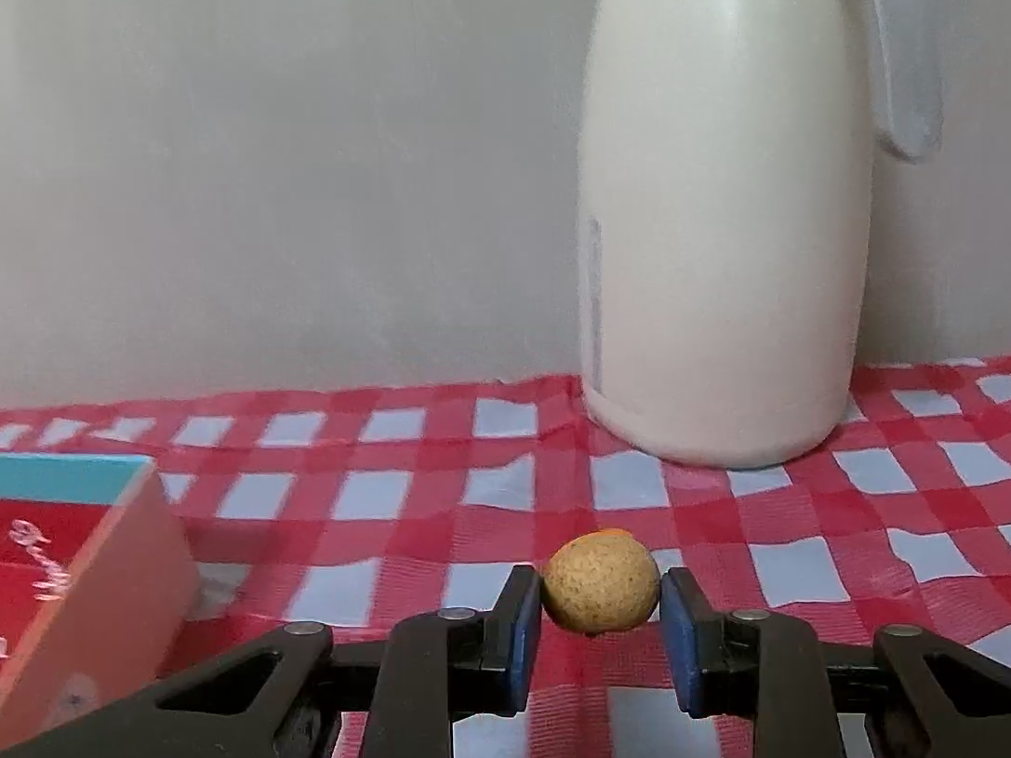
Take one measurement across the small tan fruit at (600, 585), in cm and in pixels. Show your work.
Physical size ≈ 2.2 cm
Edges: (593, 533), (607, 631)
Size in the image = √((607 - 593)² + (631 - 533)²) = 99 px
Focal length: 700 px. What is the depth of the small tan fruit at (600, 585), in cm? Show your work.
Depth = focal length · physical size / size in the image = 700 · 2.2 / 99 = 15.6 cm
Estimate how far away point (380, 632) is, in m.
0.218
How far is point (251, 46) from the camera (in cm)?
32.2
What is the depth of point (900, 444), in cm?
31.4
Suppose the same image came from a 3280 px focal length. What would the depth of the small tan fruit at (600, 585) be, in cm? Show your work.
Depth = focal length · physical size / size in the image = 3280 · 2.2 / 99 = 72.9 cm
